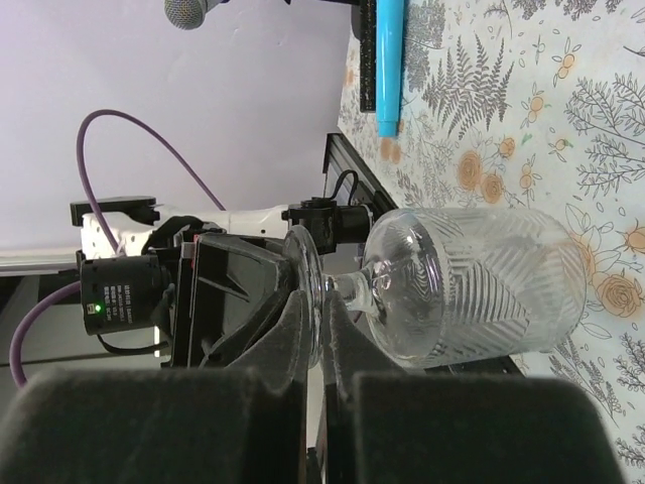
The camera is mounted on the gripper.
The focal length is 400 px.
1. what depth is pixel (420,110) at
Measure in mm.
486 mm
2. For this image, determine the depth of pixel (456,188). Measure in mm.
422 mm
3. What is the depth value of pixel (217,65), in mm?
733 mm
